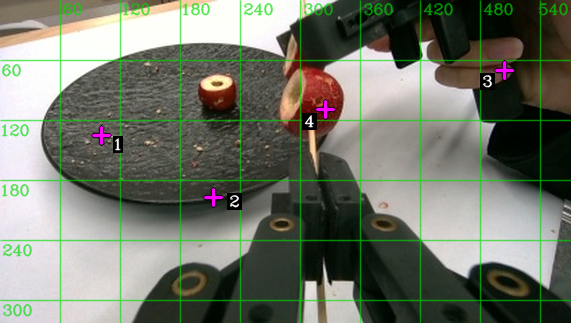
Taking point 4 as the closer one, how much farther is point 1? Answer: 8.5 centimeters
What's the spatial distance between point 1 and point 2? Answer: 10.6 centimeters
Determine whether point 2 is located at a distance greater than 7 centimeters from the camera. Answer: yes
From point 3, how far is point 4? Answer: 12.2 centimeters
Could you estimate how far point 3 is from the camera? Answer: 16.5 centimeters
